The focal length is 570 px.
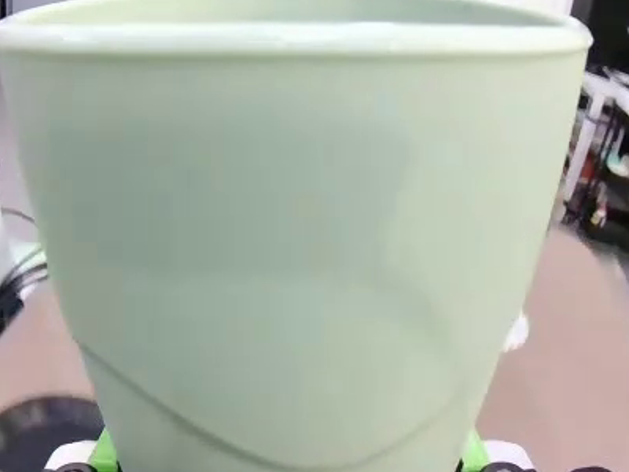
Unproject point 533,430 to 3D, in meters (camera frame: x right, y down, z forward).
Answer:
(0.178, 0.155, 0.420)

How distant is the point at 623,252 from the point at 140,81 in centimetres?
294.3

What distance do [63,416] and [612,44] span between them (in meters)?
4.261

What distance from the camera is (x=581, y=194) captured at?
2.612 m

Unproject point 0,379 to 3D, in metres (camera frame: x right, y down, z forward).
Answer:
(-0.235, 0.109, 0.375)

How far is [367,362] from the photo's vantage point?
0.213ft

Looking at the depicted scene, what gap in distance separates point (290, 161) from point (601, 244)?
113.52 inches

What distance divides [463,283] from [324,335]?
17 millimetres

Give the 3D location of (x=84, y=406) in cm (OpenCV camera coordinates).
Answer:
(-15.8, 11.9, 36.2)

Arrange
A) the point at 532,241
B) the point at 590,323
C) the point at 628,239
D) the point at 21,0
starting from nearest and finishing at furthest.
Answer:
1. the point at 532,241
2. the point at 590,323
3. the point at 628,239
4. the point at 21,0

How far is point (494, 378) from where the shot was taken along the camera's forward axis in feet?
1.529

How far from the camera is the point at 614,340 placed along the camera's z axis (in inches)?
21.06

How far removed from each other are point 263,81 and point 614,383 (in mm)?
542

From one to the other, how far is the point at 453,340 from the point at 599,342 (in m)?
0.543

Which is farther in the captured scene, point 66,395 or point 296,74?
point 66,395

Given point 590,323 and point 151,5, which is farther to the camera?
point 590,323

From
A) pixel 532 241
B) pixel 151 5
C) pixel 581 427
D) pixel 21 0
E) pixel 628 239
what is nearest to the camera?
pixel 532 241

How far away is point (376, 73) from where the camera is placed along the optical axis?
0.047 metres

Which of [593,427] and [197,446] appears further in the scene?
[593,427]

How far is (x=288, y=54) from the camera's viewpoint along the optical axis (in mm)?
45

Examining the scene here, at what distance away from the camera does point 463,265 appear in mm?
62

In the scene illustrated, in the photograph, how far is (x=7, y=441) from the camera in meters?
0.329

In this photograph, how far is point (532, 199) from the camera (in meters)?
0.064
